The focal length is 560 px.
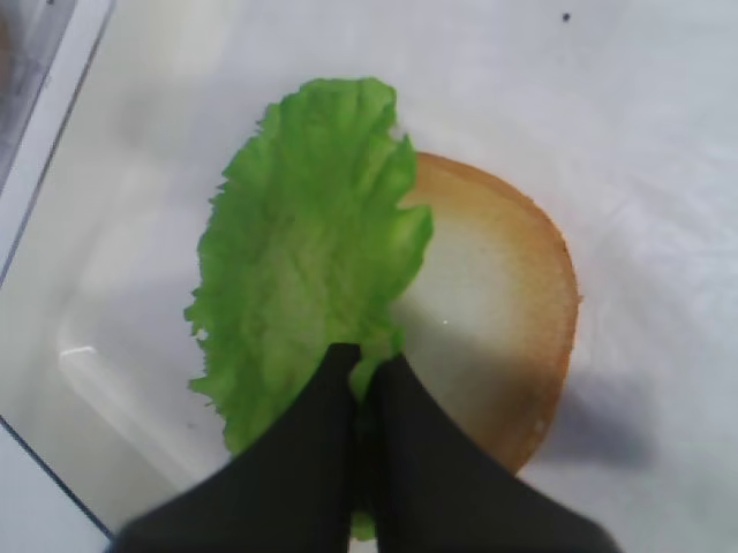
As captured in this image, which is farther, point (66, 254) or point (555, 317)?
point (66, 254)

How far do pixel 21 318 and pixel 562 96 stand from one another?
0.657 feet

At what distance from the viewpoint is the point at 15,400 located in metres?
0.208

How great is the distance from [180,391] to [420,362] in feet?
0.323

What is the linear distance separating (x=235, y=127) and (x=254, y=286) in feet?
0.207

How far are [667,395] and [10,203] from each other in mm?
249

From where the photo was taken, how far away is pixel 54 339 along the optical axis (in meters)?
0.222

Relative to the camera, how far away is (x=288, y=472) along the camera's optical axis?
70 millimetres

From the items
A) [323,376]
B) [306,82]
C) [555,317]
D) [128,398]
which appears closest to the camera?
[323,376]

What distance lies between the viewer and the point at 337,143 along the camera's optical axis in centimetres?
15.2

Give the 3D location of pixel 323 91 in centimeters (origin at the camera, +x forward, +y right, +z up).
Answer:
(16.0, -1.4, 4.7)

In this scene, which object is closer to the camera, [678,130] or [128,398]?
[678,130]

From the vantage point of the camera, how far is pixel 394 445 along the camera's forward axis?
0.079m

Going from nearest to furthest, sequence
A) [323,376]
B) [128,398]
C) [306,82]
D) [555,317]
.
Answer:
[323,376]
[555,317]
[306,82]
[128,398]

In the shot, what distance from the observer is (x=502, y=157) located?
0.155 metres

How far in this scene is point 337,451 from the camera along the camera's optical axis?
77mm

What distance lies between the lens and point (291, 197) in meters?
0.154

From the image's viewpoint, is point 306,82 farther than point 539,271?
Yes

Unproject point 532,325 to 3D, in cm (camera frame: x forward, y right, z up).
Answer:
(13.7, 3.9, -1.6)

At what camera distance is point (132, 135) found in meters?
0.203

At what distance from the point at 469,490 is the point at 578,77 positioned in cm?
11.8

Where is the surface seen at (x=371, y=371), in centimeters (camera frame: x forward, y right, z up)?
(10.6, 0.0, -2.1)

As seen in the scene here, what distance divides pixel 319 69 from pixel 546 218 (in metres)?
0.085
